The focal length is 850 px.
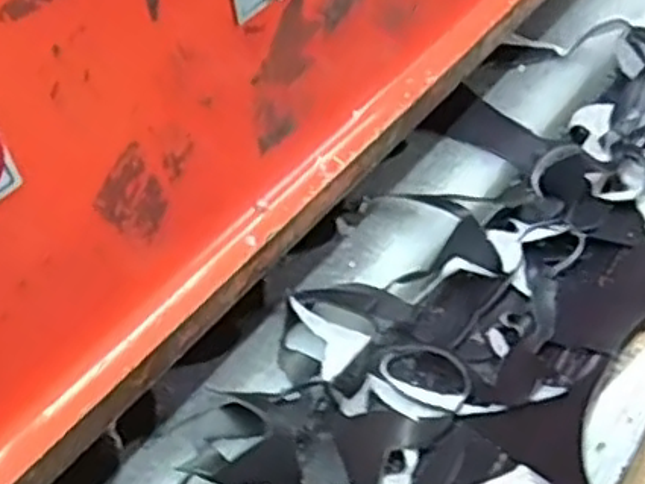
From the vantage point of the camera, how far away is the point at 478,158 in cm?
66.1

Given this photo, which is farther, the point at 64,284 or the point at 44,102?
the point at 64,284

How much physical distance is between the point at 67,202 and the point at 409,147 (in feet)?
1.078

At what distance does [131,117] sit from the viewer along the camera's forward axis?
433mm

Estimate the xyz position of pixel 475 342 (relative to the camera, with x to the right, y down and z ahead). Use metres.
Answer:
(0.104, 0.068, 0.578)

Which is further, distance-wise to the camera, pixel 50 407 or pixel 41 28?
pixel 50 407

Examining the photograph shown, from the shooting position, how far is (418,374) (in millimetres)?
568

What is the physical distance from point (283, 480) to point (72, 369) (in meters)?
0.135

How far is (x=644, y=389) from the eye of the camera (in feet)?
1.701

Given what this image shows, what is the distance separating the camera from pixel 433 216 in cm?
61.6

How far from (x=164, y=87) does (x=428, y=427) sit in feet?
0.834

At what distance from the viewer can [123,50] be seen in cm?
41.2

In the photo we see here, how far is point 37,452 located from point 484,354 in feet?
0.948

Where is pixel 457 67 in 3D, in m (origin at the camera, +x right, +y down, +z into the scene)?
(0.104, -0.133, 0.659)

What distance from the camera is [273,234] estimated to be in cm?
53.1

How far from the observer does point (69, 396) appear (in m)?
0.453

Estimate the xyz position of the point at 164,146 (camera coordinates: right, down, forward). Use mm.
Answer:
(-85, -51, 462)

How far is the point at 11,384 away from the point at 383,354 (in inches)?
9.81

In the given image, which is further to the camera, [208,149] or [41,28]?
[208,149]

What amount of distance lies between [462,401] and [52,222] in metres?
0.276

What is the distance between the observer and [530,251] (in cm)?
63.0

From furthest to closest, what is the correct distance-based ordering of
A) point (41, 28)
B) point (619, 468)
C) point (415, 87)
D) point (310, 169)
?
point (415, 87), point (310, 169), point (619, 468), point (41, 28)

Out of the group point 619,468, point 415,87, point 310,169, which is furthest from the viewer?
point 415,87
